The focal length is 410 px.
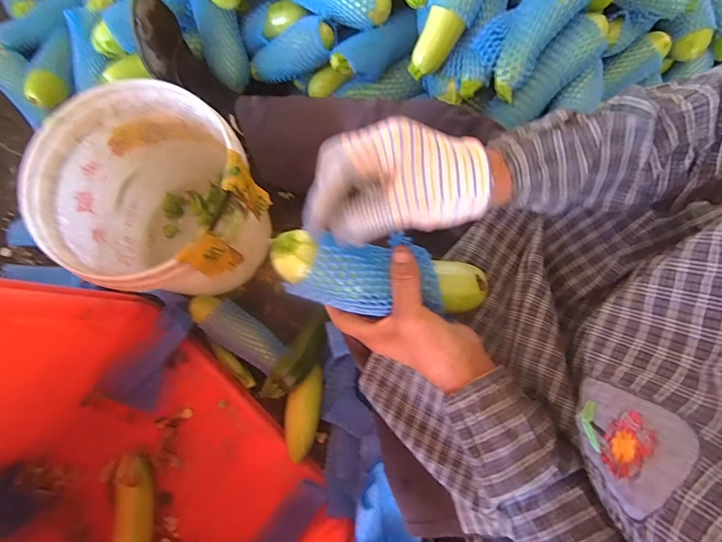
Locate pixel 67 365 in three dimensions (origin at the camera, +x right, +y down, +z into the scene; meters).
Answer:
(-0.433, 0.140, 0.614)

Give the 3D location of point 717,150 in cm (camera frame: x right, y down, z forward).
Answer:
(25.5, -8.6, 29.6)

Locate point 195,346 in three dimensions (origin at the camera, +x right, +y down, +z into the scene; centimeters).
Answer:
(-27.3, 12.4, 68.4)

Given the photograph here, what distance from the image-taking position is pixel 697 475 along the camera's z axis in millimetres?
209

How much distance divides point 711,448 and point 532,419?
0.129 meters

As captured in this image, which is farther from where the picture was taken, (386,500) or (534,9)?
(386,500)

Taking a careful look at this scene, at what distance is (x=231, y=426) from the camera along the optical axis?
649 millimetres

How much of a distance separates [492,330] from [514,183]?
16.8 centimetres

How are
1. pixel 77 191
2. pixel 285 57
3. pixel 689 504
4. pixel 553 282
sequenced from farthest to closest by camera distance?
1. pixel 285 57
2. pixel 77 191
3. pixel 553 282
4. pixel 689 504

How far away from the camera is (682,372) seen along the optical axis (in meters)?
0.259

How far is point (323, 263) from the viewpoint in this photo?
13.16 inches

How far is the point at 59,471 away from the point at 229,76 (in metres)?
0.699

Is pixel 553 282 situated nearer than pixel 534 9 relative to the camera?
Yes

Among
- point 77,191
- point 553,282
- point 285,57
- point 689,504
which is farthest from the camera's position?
point 285,57

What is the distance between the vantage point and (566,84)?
0.576 meters

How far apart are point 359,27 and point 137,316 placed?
56.3cm

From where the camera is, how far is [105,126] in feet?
1.877

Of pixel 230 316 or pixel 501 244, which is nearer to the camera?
pixel 501 244

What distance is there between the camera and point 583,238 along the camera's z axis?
0.430 metres

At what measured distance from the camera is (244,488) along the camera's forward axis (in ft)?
2.113

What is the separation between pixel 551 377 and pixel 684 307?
0.420 ft

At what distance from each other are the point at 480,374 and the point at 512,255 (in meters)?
0.156

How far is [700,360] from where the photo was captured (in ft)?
0.829
